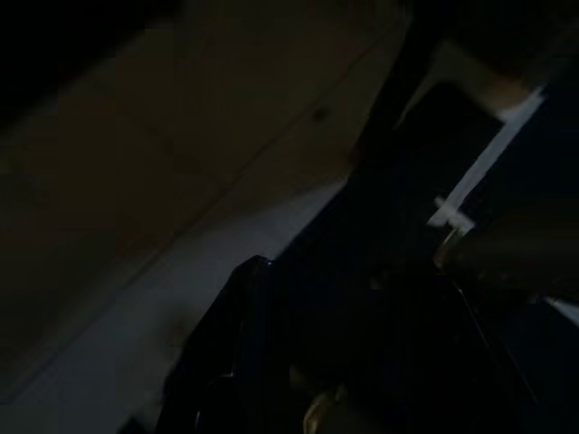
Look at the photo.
proximity winner point (209, 240) vs point (471, 66): Point (209, 240).
camera range to point (231, 215): 81.0 centimetres.
point (64, 146) range from camera: 83.1 centimetres.
point (359, 59) / point (209, 240) distance: 58.3 centimetres.
point (55, 169) camera depth: 82.3 centimetres.
measured distance point (231, 215) to point (93, 114): 40.5 centimetres.
